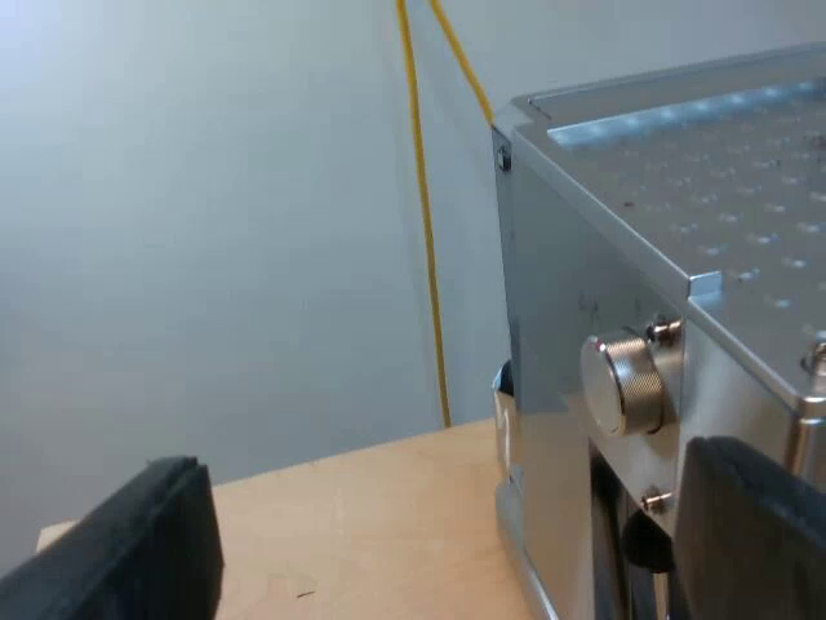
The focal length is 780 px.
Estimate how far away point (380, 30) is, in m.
0.99
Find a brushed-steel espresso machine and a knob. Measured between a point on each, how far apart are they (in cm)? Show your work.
Brushed-steel espresso machine: at (661, 196), depth ≈ 29.0 cm
Knob: at (621, 377), depth ≈ 26.4 cm
Offset in the image plane ≈ 6.9 cm
Depth offset = 29.0 − 26.4 = 2.6 cm
Distance = √(offset in the image plane² + depth offset²) = √(6.9² + 2.6²) = 7.4 cm
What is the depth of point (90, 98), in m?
0.96
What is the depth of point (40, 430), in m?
1.12
